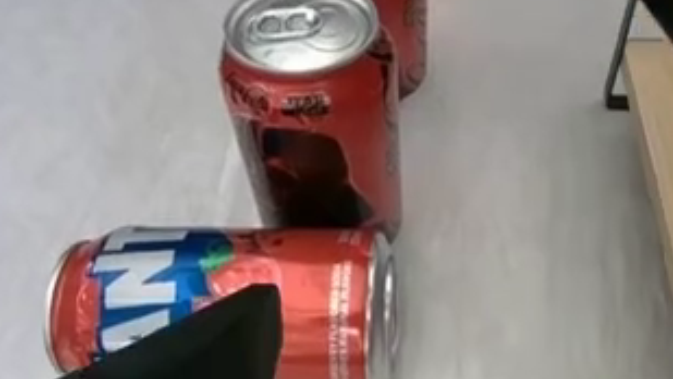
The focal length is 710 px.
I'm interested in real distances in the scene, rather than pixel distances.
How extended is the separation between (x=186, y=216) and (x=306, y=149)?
0.122 metres

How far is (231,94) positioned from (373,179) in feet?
0.212

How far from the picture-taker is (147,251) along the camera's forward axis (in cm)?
27.1

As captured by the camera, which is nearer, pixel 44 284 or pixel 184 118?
pixel 44 284

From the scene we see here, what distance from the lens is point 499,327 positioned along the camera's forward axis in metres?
0.307

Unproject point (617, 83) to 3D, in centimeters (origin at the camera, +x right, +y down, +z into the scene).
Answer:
(16.3, -6.2, 39.0)

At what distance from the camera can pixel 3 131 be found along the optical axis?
0.410m

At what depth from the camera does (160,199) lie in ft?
1.221

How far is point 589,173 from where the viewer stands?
14.02 inches

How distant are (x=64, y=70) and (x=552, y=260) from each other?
0.299 metres

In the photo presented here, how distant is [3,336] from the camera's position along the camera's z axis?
0.331m

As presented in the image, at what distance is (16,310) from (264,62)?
176 millimetres

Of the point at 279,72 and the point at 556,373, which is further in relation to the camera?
the point at 556,373

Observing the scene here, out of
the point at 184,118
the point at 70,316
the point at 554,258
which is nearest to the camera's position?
the point at 70,316

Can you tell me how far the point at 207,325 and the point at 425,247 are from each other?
25.3 cm

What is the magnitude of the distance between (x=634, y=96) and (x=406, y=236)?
133mm

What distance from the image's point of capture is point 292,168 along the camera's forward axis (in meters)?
0.272

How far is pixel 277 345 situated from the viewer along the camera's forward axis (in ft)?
0.362

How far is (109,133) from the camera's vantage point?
40.4 cm

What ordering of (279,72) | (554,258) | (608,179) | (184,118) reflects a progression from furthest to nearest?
1. (184,118)
2. (608,179)
3. (554,258)
4. (279,72)

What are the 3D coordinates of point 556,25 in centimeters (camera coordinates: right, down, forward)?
(14.0, -10.5, 43.2)

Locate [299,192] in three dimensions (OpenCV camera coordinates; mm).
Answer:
(-13, 1, 283)
